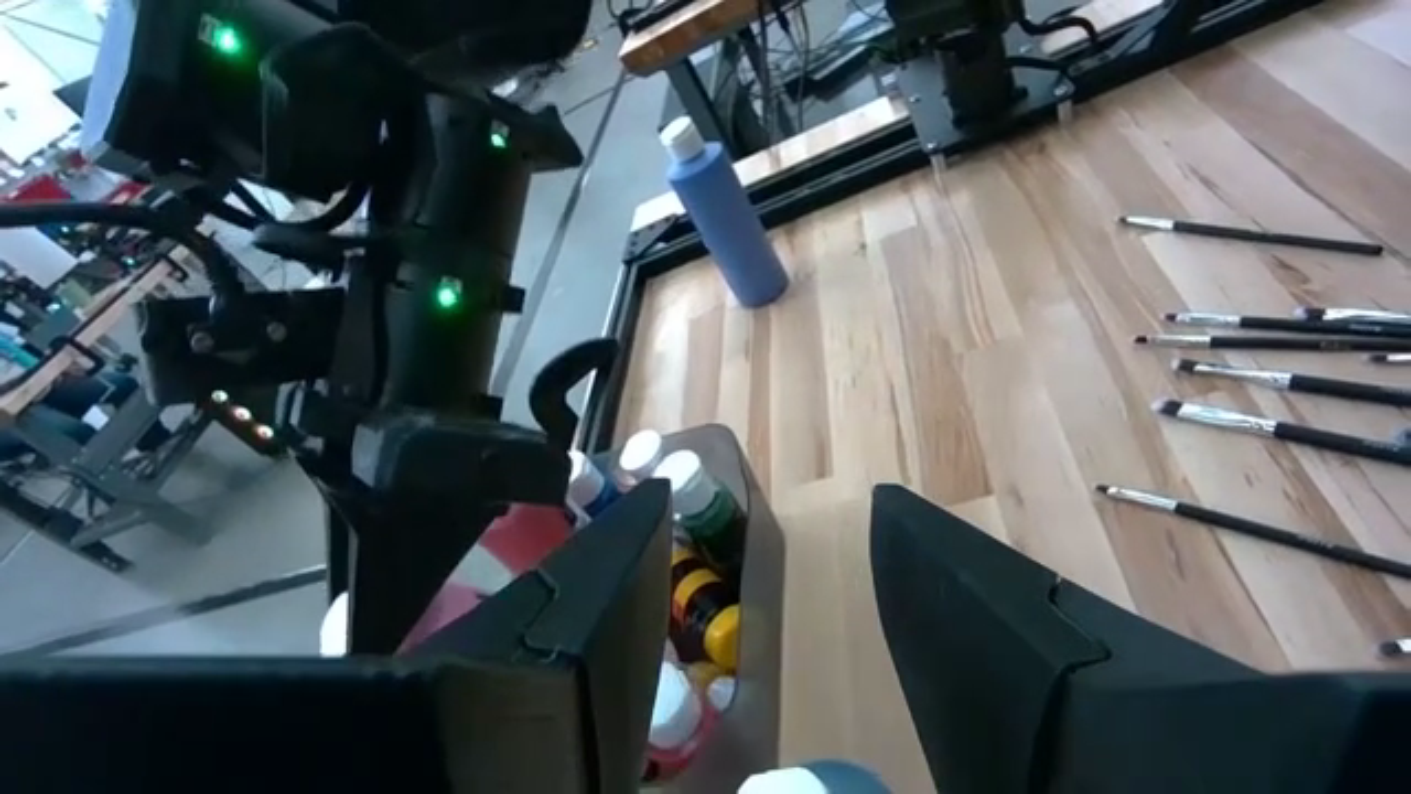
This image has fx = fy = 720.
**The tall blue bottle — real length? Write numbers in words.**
Seventeen centimetres.

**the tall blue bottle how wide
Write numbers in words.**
Five centimetres.

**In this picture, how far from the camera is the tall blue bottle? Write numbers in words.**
Fifty-five centimetres.

